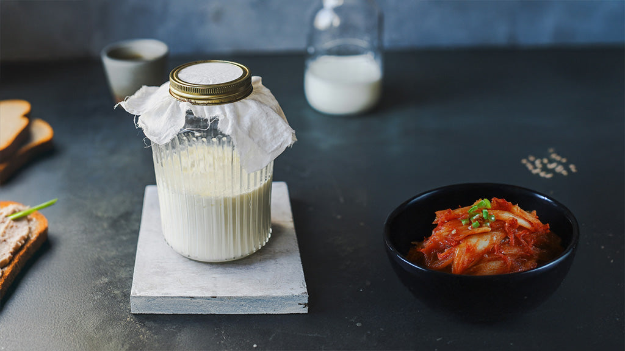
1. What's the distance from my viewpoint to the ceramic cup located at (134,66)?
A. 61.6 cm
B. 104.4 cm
B
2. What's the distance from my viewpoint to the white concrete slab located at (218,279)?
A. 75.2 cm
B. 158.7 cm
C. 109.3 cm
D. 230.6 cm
A
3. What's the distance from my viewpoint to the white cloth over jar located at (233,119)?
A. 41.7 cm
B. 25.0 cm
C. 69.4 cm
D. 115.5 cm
C
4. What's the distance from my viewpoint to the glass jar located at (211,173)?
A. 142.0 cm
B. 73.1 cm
B
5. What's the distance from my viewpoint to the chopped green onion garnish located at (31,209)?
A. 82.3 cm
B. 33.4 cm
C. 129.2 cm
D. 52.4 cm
A
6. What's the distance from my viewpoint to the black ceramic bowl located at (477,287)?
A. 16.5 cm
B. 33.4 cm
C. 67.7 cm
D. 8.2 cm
C
